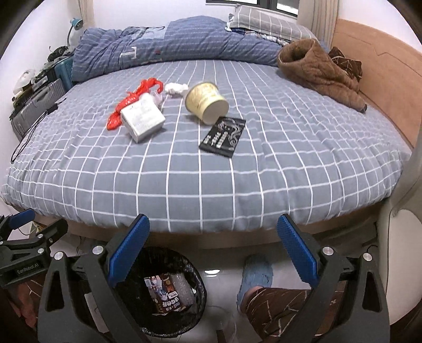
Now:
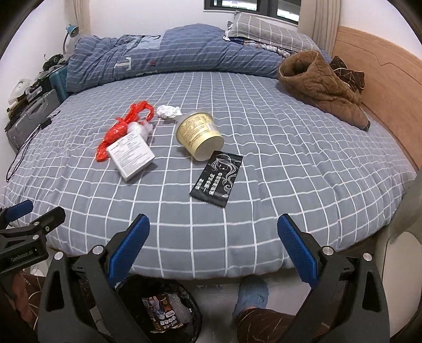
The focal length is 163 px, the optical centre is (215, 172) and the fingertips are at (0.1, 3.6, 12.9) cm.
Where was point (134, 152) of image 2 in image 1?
[146, 114]
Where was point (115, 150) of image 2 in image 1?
[129, 112]
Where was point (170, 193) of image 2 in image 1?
[179, 148]
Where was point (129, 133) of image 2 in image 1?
[142, 99]
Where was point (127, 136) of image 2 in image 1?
[140, 101]
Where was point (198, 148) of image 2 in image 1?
[205, 110]
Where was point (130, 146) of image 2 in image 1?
[143, 109]
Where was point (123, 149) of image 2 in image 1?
[136, 111]
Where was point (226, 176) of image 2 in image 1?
[232, 134]
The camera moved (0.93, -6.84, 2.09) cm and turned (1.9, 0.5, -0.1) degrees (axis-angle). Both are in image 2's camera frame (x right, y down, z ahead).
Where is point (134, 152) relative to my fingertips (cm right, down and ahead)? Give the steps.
Same point in image 1: (146, 114)
Lens distortion: too large to triangulate
Estimated depth ≈ 27.0 cm
Right of the camera ≈ -14.7 cm
Down from the camera ≈ -3.5 cm
From the fingertips = (right, down, depth) − fingertips = (-14.7, -3.5, 27.0) − (0.1, 3.6, 12.9) = (-14.8, -7.1, 14.1) cm
Between the fingers? no
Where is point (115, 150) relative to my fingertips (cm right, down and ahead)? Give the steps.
Same point in image 1: (129, 112)
Lens distortion: too large to triangulate
Estimated depth ≈ 25.1 cm
Right of the camera ≈ -17.8 cm
Down from the camera ≈ -3.9 cm
From the fingertips = (right, down, depth) − fingertips = (-17.8, -3.9, 25.1) − (0.1, 3.6, 12.9) = (-17.9, -7.5, 12.2) cm
Between the fingers? no
